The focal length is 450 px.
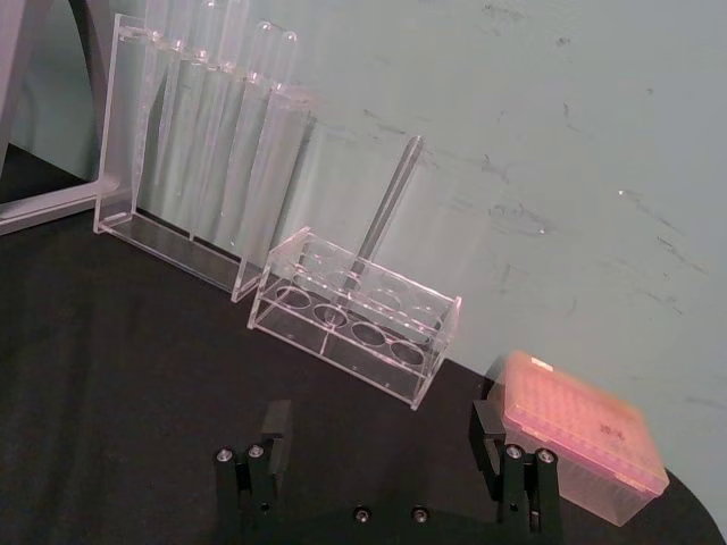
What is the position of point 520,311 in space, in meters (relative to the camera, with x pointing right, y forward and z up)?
(0.143, 0.397, -0.035)

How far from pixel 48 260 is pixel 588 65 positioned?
436 millimetres

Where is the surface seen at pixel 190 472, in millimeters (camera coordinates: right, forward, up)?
(-95, 249, -112)

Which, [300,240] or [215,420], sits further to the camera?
[300,240]

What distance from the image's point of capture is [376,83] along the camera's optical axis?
1.194 ft

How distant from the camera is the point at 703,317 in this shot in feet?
1.16

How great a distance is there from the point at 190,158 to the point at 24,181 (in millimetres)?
174

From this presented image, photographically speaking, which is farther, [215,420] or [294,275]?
[294,275]

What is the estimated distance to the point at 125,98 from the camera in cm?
37.6

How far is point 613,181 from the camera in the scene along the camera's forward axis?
13.32 inches

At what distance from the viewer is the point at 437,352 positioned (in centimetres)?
38.5

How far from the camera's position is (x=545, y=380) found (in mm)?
359

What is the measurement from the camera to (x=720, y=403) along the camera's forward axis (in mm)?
375

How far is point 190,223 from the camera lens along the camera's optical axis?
46.6 cm

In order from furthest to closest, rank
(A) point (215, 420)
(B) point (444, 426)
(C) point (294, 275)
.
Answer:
(C) point (294, 275) → (B) point (444, 426) → (A) point (215, 420)

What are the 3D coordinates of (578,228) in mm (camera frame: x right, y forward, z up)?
(175, 358, 35)

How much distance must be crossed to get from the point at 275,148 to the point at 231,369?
20.3cm

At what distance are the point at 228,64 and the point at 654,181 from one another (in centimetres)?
33.4

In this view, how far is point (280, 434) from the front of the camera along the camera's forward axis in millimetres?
146

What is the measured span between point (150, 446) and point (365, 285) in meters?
0.23

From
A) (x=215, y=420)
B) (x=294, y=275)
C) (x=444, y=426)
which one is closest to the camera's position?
(x=215, y=420)

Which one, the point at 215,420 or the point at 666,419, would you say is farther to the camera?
the point at 666,419

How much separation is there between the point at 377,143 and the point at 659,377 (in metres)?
0.32
